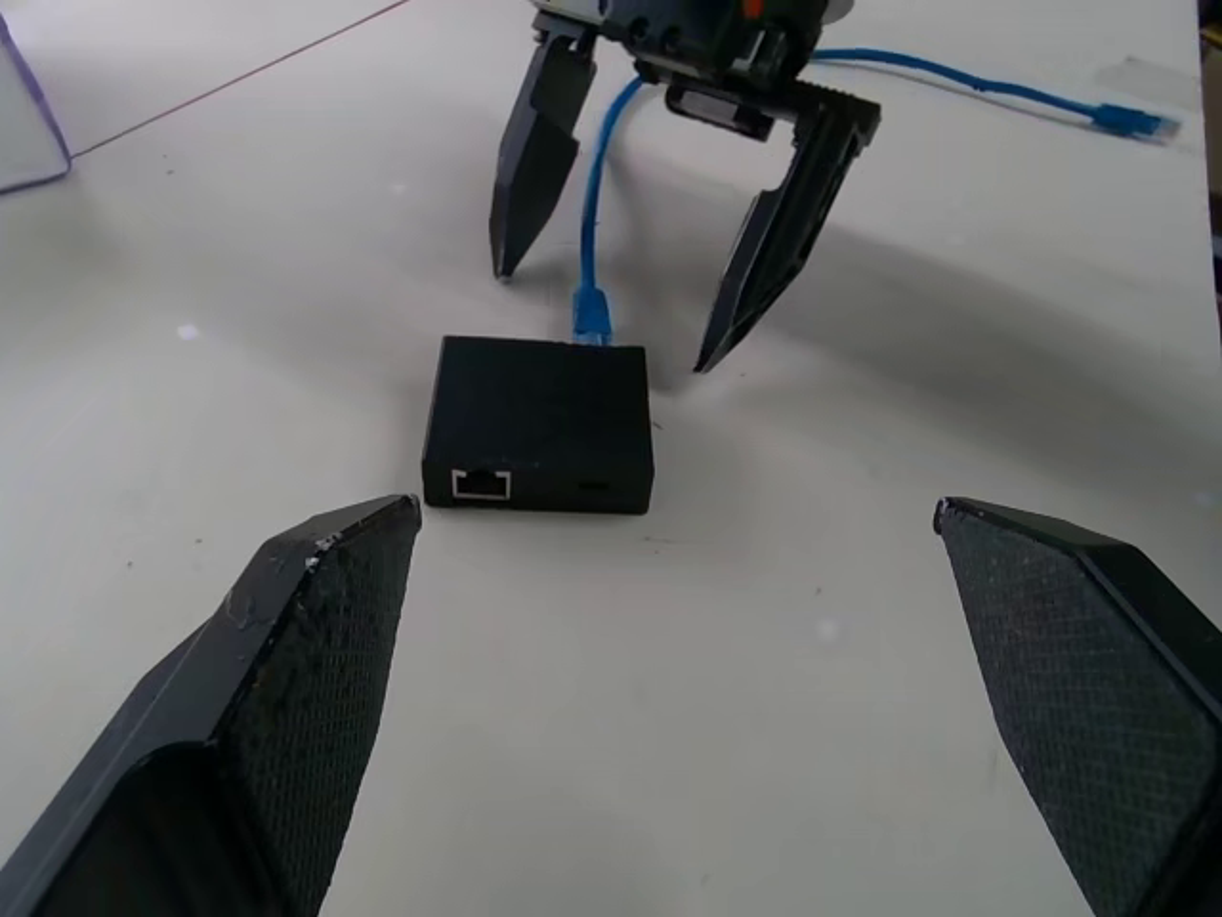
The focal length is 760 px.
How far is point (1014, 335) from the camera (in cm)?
24.8
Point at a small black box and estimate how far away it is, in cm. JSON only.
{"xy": [541, 425], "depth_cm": 18.3}
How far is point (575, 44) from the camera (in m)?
0.219
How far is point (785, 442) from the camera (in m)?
0.206
